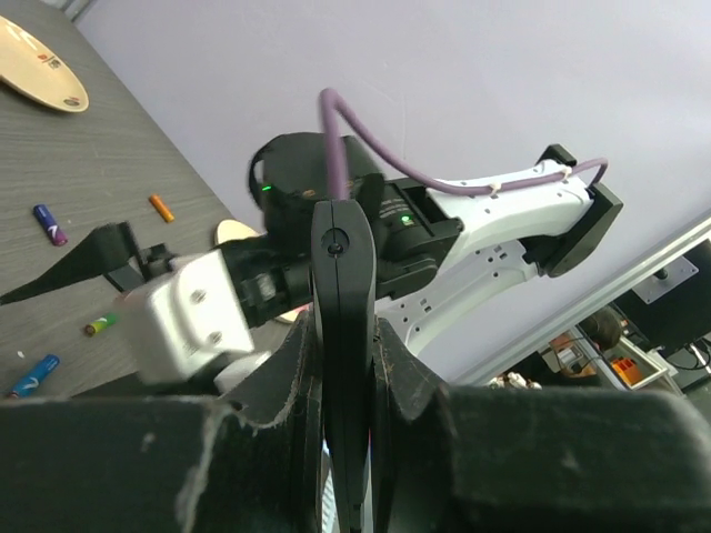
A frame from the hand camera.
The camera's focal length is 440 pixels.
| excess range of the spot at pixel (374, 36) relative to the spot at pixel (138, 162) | 128 mm |
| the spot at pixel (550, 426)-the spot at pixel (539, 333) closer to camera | the spot at pixel (550, 426) |
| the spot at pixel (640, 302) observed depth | 931 mm |
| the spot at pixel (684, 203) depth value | 774 mm |
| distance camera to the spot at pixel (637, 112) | 747 mm |
